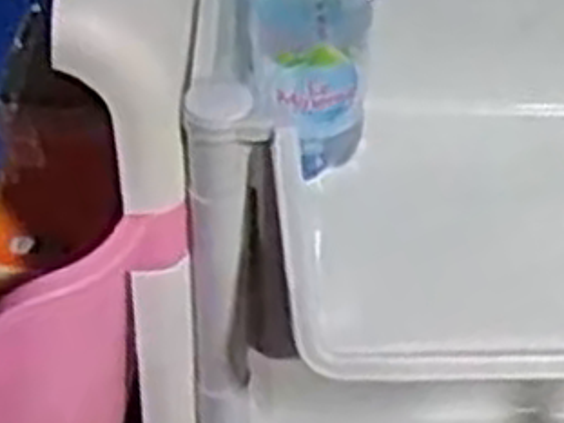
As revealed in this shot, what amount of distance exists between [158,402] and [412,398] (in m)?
0.37

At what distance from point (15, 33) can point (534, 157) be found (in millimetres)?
416

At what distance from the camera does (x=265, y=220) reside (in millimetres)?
551

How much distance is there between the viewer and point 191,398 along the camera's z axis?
0.63 metres

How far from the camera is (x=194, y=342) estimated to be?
1.981 ft

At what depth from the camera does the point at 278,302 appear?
0.59 m

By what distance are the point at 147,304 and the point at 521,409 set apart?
1.543ft

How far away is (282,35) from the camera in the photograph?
0.67 metres

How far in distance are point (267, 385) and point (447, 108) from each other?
0.27 metres

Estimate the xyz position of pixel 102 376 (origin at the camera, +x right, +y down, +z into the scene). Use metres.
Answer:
(-0.081, 0.075, 0.600)

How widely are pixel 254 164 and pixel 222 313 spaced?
102 mm

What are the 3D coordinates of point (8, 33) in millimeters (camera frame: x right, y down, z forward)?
(-97, -63, 460)

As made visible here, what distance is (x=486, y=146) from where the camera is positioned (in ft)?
2.59

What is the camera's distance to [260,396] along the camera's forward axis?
93.2 cm

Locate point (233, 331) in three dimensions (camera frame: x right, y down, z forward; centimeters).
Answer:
(-2.2, 5.5, 60.3)

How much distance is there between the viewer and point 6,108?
1.545 ft

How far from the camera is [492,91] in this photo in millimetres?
787
